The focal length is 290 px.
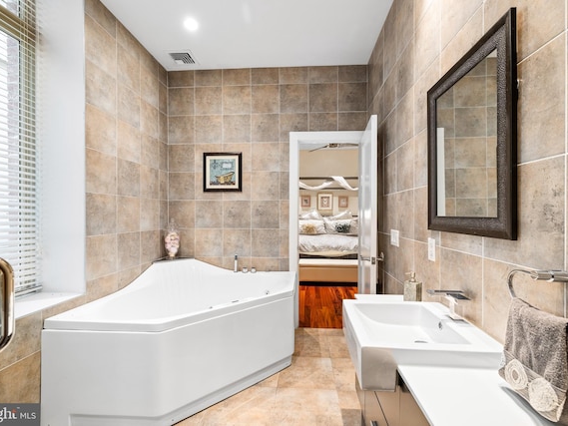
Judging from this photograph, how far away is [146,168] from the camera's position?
2727 mm

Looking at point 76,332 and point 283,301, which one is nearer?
point 76,332

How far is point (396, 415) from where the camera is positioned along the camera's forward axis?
3.08 feet

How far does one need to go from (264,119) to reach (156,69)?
3.86ft

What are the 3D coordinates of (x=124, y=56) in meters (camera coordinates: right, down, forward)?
(-1.33, -1.31, 2.41)

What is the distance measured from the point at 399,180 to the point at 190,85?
2441 millimetres

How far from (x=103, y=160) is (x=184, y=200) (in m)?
1.04

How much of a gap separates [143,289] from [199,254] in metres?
0.72

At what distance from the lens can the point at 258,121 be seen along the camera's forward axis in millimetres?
3047

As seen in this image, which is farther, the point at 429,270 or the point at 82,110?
the point at 82,110

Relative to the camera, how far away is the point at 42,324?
1683 mm

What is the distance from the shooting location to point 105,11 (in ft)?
7.19

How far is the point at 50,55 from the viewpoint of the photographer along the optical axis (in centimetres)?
198

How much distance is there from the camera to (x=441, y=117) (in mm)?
1320

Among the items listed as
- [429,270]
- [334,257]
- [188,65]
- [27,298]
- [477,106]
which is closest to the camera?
[477,106]

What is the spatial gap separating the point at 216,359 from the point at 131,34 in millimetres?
2737

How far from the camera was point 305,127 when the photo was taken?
119 inches

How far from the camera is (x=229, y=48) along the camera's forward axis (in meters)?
2.68

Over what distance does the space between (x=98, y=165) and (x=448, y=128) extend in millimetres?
2253

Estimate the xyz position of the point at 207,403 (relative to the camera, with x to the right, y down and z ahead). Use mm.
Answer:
(-502, 1252, 1883)

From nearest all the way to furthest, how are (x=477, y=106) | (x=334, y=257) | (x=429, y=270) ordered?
(x=477, y=106) → (x=429, y=270) → (x=334, y=257)

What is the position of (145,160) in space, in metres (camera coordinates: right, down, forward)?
(-1.30, -0.50, 2.72)

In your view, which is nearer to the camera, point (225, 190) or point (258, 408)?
point (258, 408)
